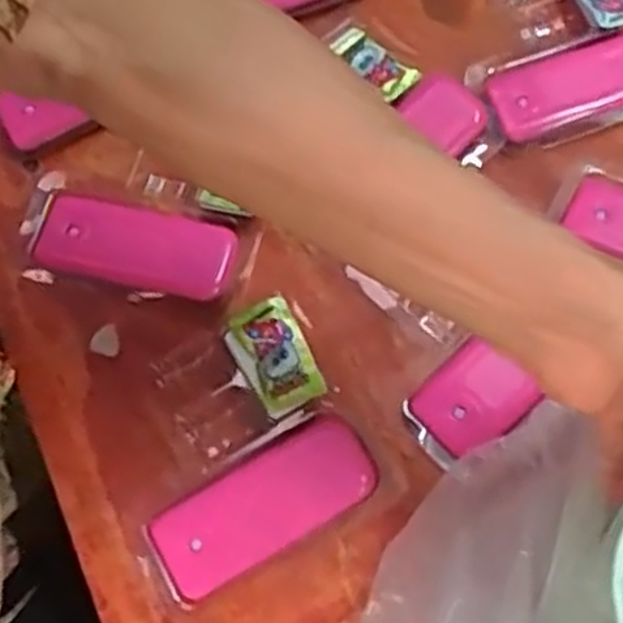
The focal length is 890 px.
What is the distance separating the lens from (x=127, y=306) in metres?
0.475

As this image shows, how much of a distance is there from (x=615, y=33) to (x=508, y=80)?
7.2 centimetres

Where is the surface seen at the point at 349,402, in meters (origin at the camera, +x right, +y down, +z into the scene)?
(0.020, 0.047, 0.457)

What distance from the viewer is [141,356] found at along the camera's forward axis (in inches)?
18.19

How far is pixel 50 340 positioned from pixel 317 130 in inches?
9.11

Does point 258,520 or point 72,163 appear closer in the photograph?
point 258,520

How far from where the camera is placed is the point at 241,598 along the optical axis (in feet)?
1.356

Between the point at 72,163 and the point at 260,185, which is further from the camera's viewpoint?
the point at 72,163

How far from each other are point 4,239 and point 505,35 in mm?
314

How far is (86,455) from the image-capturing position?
442 millimetres

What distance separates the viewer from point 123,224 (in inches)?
18.79

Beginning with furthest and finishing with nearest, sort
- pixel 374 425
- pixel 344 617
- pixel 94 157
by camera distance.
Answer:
pixel 94 157 → pixel 374 425 → pixel 344 617

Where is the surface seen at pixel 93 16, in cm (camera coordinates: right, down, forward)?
(-7.2, -9.8, 29.9)

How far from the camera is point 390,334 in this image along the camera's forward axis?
0.461 m

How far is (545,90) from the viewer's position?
515mm

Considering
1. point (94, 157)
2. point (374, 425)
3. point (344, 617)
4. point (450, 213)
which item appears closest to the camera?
point (450, 213)

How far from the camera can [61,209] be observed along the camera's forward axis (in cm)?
47.9

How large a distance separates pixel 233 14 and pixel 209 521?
0.750 ft

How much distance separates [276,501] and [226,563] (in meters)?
0.037

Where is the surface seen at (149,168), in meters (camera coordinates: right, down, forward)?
(-0.090, -0.079, 0.497)

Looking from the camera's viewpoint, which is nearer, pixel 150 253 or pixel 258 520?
pixel 258 520

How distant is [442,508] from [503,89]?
0.246m

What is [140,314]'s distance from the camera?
1.554ft
